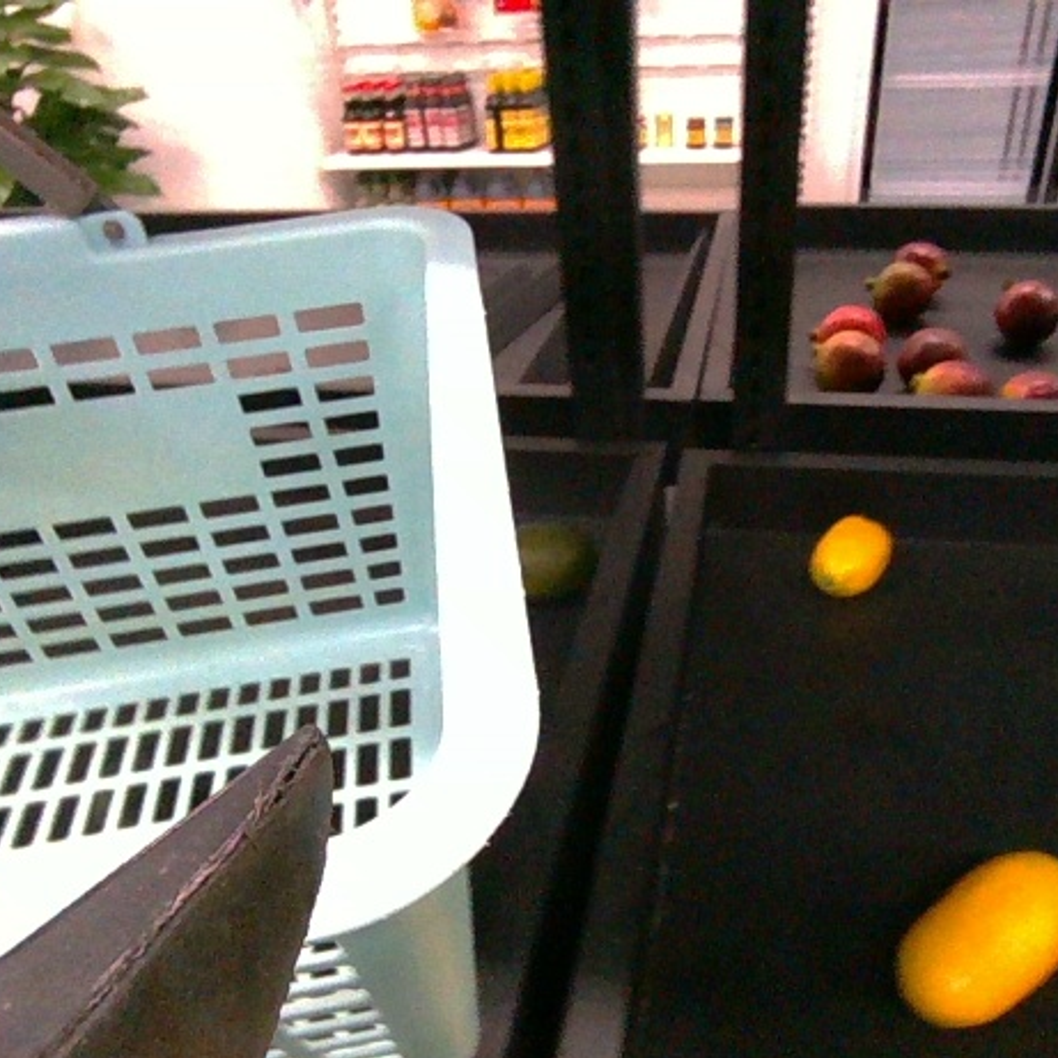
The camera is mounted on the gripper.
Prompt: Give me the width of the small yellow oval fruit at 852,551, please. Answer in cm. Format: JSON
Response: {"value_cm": 6}

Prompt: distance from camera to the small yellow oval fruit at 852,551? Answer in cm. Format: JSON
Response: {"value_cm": 73}

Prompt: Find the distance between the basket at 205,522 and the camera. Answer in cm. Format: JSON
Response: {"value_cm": 39}

